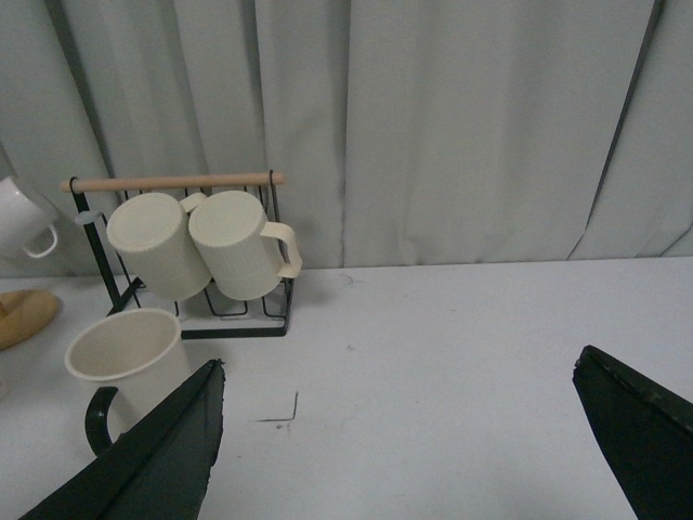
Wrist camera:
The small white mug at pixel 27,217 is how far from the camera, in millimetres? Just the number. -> 473
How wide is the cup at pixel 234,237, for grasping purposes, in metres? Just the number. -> 0.083
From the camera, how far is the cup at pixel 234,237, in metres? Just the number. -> 0.408
